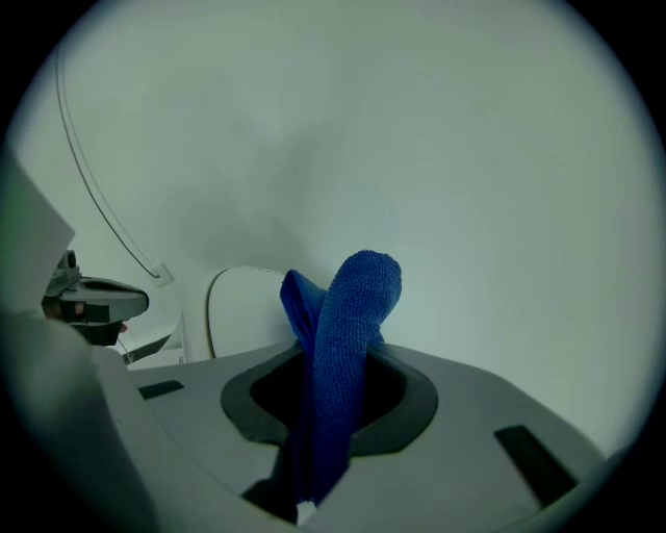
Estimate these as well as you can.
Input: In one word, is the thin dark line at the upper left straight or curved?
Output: Curved
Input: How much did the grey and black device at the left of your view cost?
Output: I can't tell what it cost from this photo.
Input: How much distance separates the camera from the blue terry cloth at 350,323? Use a full sentence.
Output: In camera coordinates, the blue terry cloth at 350,323 has a depth of 7.9 centimetres.
Input: What's the depth of the spot at 459,155 in this frame? Use a full sentence.
Output: The distance between the lens and the spot at 459,155 is 17.3 centimetres.
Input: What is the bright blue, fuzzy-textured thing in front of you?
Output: It is a folded or rolled piece of cloth, like a small towel.
Input: How far does the spot at 388,352 lie from the point of view of this shot? Tell me briefly.
Output: The depth of the spot at 388,352 is 7.4 centimetres.
